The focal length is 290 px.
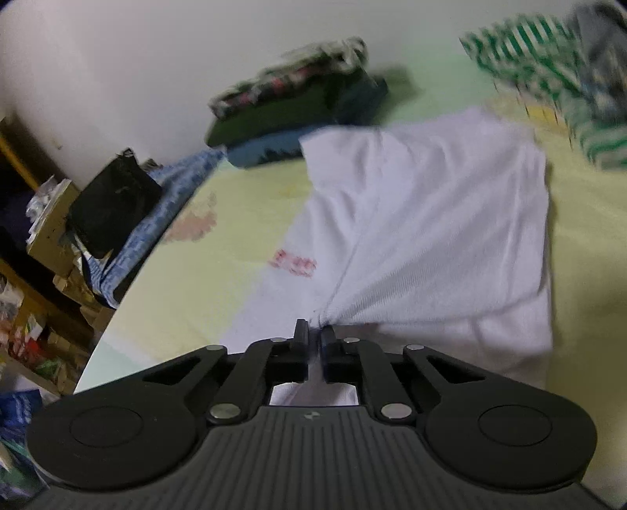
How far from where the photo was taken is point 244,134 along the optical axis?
0.36 meters

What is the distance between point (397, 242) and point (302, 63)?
259 millimetres

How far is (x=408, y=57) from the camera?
1.316ft

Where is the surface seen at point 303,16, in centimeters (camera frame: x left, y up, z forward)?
(1.8, 42.9, 39.5)

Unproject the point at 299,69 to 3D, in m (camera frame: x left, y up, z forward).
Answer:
(0.016, 0.214, 0.289)

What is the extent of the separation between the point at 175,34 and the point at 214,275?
1.997 ft

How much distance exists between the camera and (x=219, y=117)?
0.35 m

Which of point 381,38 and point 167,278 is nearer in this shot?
point 167,278

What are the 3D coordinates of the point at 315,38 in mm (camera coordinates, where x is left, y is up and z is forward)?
(-5, 397, 429)

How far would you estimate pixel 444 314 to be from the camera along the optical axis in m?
0.14

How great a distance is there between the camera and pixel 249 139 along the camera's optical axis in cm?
36.9

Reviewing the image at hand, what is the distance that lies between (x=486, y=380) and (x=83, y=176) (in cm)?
194.0

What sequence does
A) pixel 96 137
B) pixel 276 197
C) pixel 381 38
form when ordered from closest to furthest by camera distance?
1. pixel 276 197
2. pixel 381 38
3. pixel 96 137

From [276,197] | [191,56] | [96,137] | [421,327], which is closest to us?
[421,327]

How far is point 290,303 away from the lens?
21.4cm

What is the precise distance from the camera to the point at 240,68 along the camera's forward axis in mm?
531

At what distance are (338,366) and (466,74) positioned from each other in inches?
18.15

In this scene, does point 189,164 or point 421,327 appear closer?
point 421,327

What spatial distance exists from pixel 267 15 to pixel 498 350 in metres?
0.60

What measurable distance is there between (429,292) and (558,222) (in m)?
0.12

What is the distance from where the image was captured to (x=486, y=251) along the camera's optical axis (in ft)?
0.47

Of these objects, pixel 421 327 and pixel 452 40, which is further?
pixel 452 40

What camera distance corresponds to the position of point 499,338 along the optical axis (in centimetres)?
12.5
